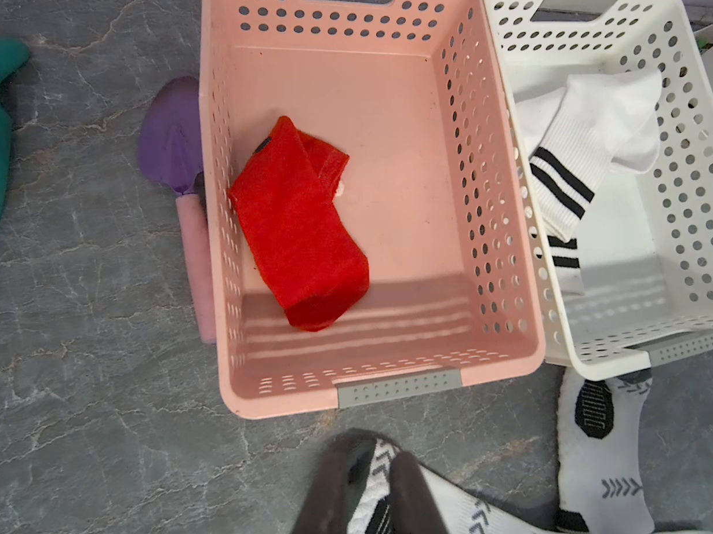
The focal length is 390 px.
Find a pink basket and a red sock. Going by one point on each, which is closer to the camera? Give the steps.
Pink basket: pixel (381, 76), depth ~ 36.8 cm
Red sock: pixel (311, 262), depth ~ 29.8 cm
Depths: 29.8 < 36.8
Answer: red sock
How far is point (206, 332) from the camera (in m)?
0.283
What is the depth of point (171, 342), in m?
0.294
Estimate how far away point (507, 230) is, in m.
0.290
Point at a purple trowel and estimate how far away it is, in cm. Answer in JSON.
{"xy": [172, 165], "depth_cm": 29.2}
